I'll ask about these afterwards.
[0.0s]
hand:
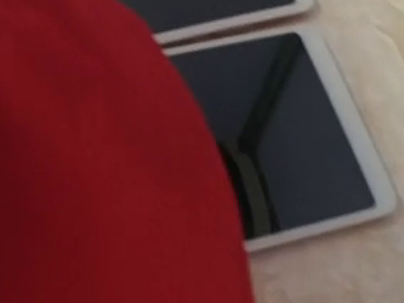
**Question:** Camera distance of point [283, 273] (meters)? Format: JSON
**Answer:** {"result_m": 0.35}

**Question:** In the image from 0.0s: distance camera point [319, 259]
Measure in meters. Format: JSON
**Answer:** {"result_m": 0.35}

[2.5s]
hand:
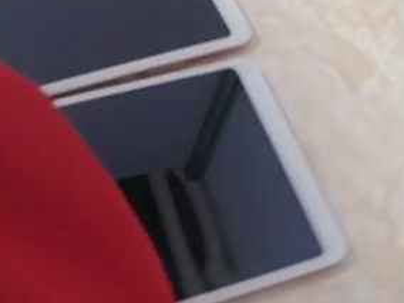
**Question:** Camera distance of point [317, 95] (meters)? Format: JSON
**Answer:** {"result_m": 0.39}

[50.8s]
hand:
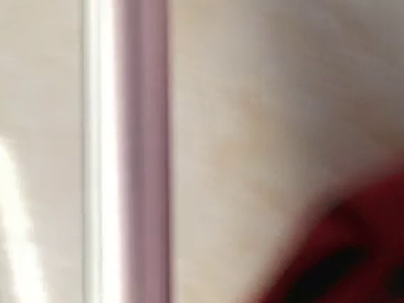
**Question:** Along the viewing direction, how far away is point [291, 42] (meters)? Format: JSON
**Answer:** {"result_m": 0.32}

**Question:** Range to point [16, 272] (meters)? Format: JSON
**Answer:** {"result_m": 0.30}

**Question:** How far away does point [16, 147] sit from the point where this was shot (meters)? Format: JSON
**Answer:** {"result_m": 0.32}

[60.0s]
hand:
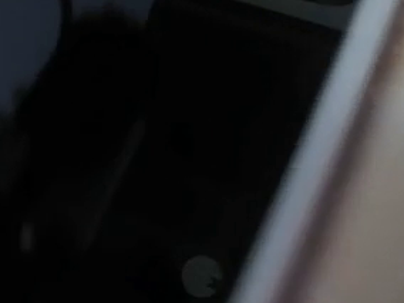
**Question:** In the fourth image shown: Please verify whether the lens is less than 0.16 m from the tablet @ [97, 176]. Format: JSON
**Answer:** {"result": true}

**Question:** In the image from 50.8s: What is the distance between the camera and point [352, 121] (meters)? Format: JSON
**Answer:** {"result_m": 0.31}

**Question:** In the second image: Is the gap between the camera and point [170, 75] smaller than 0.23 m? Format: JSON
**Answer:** {"result": false}

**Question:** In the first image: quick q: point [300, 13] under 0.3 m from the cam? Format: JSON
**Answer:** {"result": false}

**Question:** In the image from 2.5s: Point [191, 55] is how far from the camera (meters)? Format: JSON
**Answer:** {"result_m": 0.38}

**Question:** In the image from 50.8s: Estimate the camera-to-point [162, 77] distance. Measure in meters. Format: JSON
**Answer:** {"result_m": 0.07}

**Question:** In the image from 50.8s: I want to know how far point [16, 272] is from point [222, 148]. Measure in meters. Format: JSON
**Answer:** {"result_m": 0.10}

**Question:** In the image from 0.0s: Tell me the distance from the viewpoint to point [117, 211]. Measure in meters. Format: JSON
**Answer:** {"result_m": 0.13}

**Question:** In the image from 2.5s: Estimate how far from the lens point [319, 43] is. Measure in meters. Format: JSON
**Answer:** {"result_m": 0.41}

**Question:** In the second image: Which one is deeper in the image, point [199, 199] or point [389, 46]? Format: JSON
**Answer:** {"result": "point [389, 46]"}

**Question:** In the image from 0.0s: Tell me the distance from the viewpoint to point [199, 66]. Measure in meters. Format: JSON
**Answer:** {"result_m": 0.39}

